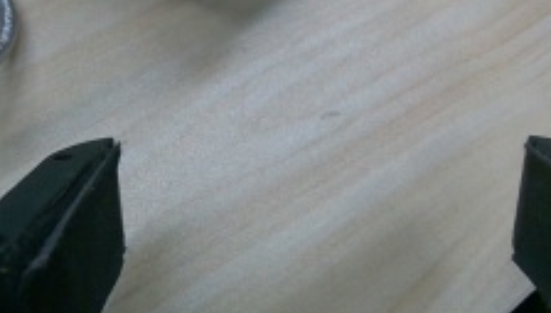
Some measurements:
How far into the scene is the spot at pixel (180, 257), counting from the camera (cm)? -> approximately 11.6 cm
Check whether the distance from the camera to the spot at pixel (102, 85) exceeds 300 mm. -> no
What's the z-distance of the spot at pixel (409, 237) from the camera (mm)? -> approximately 123 mm
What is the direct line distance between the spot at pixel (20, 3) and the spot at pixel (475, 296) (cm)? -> approximately 13.2 cm
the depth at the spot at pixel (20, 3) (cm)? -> approximately 13.7 cm
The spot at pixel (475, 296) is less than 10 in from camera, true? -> yes
